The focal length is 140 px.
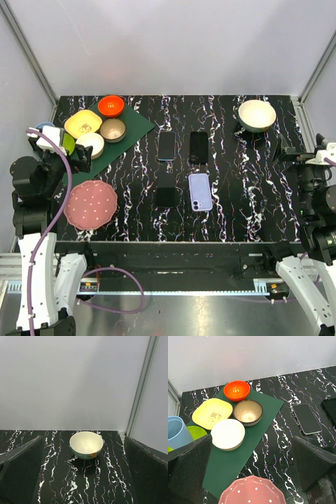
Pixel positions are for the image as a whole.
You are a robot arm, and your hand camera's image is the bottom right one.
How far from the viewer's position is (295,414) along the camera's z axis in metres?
0.55

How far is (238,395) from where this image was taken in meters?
0.61

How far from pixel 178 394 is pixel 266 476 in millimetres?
572

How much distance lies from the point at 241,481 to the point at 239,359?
0.50 m

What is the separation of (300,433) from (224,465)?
295 mm

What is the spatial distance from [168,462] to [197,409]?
52.2cm

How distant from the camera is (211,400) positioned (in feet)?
1.93

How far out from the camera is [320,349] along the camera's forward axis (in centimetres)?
65.3

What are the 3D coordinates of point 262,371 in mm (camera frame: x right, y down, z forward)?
(52, -243, 688)

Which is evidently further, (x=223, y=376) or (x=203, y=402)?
(x=223, y=376)

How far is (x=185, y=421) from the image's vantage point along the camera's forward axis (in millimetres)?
576

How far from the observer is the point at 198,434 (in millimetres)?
515

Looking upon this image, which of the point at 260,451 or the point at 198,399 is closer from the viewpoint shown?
the point at 260,451

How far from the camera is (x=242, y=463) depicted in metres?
0.45

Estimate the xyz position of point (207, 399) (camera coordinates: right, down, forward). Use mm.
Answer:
(-213, -99, 648)

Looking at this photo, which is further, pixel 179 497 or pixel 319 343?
pixel 319 343

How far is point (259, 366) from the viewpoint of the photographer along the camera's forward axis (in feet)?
2.17
